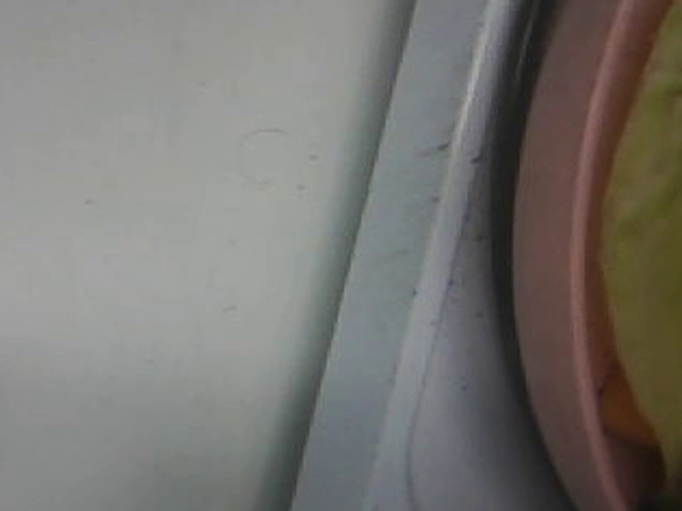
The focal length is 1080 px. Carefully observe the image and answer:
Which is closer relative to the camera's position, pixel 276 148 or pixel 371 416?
pixel 371 416

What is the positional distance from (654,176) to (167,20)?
113 millimetres

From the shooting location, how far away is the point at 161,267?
251 mm

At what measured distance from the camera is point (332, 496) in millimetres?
220

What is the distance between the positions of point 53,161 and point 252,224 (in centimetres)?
5.1

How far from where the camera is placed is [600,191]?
23.2 centimetres

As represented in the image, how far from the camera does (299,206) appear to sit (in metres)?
0.269

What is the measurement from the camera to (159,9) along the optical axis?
24.5 cm

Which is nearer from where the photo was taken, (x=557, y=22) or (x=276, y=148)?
(x=557, y=22)

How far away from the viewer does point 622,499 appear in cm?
22.9

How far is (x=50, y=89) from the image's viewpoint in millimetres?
234

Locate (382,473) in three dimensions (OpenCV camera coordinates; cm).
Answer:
(0.8, 4.3, 21.5)

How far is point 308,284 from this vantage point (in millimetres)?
272

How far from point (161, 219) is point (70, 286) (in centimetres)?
2.6

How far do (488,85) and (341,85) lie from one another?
0.050m

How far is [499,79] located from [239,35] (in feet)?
0.207

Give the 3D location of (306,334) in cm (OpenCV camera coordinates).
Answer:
(-0.9, 2.0, 27.4)

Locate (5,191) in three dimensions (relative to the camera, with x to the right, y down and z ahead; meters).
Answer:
(-0.072, -0.014, 0.231)

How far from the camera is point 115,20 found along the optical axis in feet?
0.788

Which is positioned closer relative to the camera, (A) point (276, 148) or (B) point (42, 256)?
(B) point (42, 256)

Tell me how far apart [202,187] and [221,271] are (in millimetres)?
21
